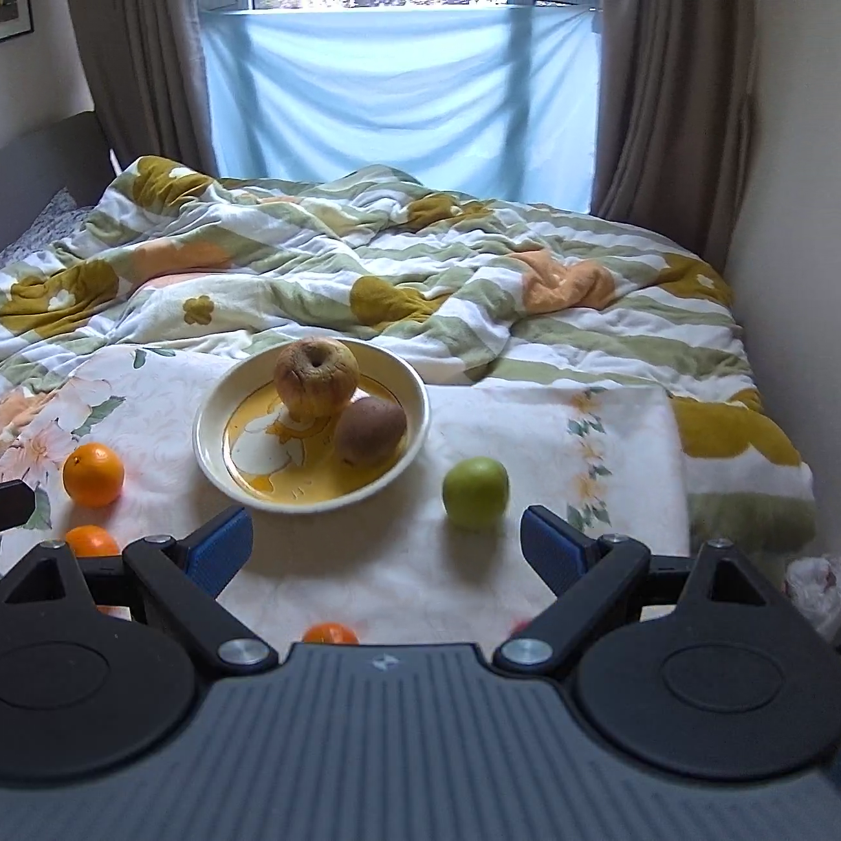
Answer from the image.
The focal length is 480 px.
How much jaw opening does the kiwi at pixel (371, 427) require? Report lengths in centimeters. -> 4.8 centimeters
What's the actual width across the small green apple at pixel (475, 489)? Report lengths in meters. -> 0.046 meters
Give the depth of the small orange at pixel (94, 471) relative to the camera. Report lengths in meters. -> 0.335 meters
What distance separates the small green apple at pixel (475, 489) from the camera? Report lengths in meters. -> 0.312 meters
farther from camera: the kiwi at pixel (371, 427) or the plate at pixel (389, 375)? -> the plate
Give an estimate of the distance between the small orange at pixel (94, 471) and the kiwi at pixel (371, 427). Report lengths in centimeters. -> 22.7 centimeters
